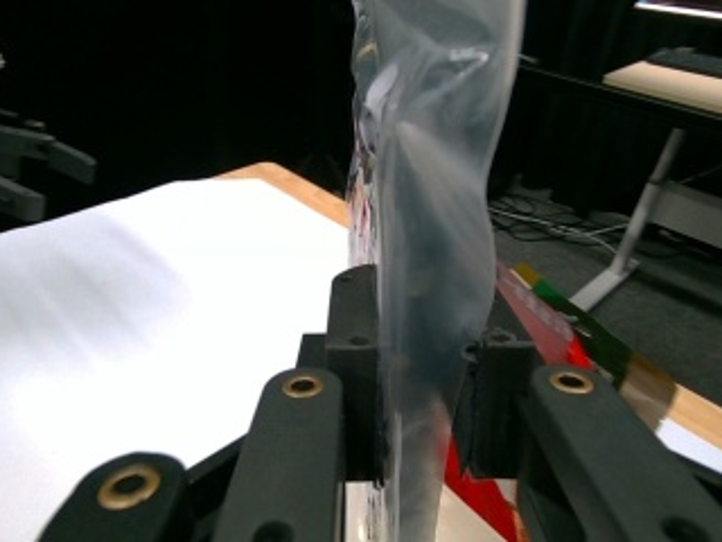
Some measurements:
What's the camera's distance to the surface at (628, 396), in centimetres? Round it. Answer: roughly 28cm
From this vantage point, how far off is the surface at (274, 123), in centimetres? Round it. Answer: roughly 166cm
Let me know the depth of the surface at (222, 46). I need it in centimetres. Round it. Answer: roughly 139cm
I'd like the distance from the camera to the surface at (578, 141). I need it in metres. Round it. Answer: roughly 2.03m
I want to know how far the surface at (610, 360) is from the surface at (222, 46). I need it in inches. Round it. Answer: roughly 56in
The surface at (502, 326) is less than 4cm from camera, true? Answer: no
